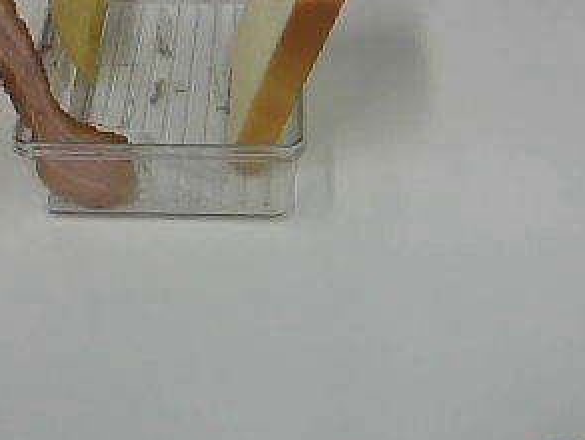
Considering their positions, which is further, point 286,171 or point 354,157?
point 354,157

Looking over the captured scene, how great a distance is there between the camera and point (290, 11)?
0.434 metres

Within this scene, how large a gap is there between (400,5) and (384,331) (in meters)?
0.235

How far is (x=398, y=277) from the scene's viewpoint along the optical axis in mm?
456

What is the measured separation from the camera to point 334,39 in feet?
1.878

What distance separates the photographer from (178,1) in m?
0.594

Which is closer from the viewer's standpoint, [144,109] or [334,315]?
[334,315]

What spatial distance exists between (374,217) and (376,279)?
1.49 inches

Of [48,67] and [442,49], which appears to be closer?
[48,67]

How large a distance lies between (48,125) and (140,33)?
143 mm

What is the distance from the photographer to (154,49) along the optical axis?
564mm

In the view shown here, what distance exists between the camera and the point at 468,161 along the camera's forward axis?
50.8 centimetres

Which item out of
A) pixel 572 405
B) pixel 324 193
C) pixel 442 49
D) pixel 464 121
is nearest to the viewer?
pixel 572 405

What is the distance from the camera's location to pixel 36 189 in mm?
464

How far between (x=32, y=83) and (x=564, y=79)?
0.922 feet

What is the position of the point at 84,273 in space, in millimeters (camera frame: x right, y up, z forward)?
(-96, -24, 453)

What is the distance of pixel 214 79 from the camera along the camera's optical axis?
547 mm

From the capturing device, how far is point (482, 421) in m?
0.406

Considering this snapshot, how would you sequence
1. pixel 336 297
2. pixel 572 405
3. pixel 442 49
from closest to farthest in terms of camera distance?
1. pixel 572 405
2. pixel 336 297
3. pixel 442 49

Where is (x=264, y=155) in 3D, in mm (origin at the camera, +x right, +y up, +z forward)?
(-13, 29, 444)

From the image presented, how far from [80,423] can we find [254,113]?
0.539 ft

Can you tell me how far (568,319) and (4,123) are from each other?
0.974 feet

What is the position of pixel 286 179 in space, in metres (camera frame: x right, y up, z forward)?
(-0.003, 0.019, 0.460)
